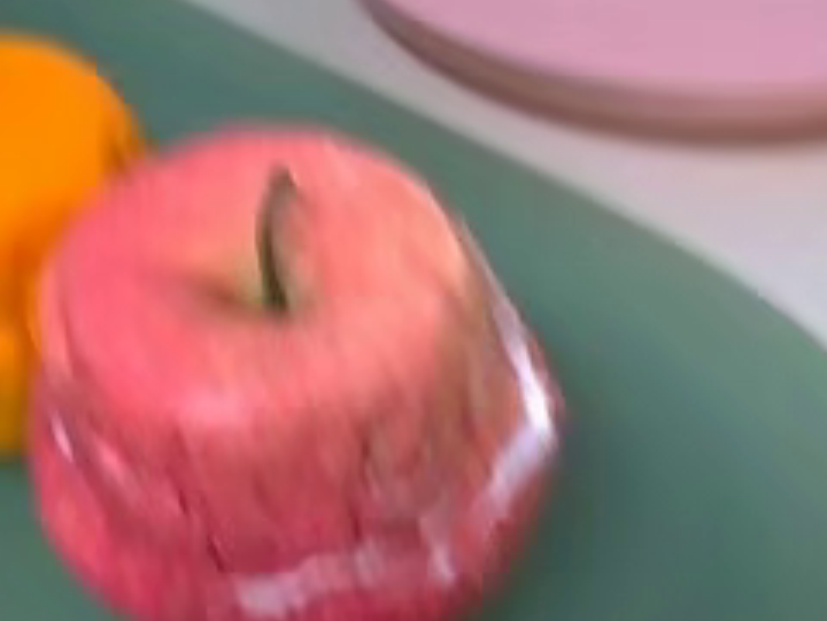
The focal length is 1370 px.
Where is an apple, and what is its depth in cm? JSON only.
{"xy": [280, 391], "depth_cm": 17.1}
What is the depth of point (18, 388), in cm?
22.7
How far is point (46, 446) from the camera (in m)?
0.188
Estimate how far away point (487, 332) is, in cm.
18.0
